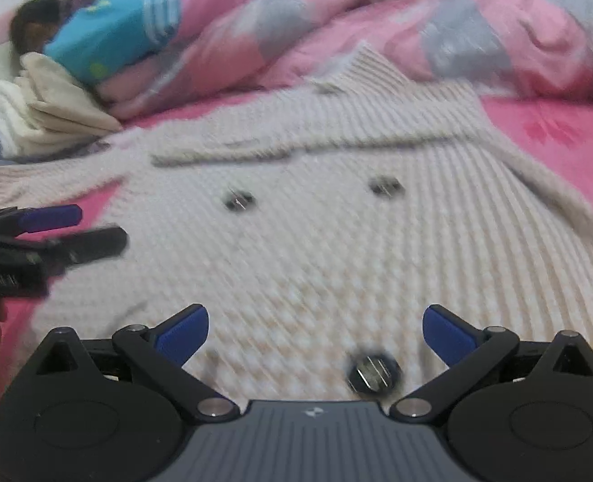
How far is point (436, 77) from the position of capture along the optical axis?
47.2 centimetres

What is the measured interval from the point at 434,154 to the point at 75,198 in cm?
46.6

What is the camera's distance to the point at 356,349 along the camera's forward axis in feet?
0.51

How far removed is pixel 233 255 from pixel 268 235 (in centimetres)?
3.0

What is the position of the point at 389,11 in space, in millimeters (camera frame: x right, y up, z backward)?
(196, 498, -591)

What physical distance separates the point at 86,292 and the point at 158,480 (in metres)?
0.24

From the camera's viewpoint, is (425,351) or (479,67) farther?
(479,67)

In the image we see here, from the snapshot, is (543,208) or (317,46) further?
(317,46)

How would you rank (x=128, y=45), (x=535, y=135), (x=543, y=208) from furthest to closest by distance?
1. (x=128, y=45)
2. (x=535, y=135)
3. (x=543, y=208)

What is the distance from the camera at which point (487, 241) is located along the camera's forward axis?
198 millimetres

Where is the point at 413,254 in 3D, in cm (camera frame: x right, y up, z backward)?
(7.3, -0.8, -20.4)

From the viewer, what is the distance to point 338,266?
0.20 m

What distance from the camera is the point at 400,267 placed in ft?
0.64

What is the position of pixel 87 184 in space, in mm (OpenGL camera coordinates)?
(-307, 79, -422)

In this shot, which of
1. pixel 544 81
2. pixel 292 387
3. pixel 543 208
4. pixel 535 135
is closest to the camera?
pixel 292 387

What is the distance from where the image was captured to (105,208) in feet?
1.14

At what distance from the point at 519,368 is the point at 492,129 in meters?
0.34

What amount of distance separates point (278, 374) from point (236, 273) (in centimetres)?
8.4

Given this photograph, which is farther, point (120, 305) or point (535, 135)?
point (535, 135)

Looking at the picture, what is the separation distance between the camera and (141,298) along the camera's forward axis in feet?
0.71

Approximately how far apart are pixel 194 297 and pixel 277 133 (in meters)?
0.25

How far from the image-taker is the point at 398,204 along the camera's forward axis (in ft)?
0.83

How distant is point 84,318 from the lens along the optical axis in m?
0.21
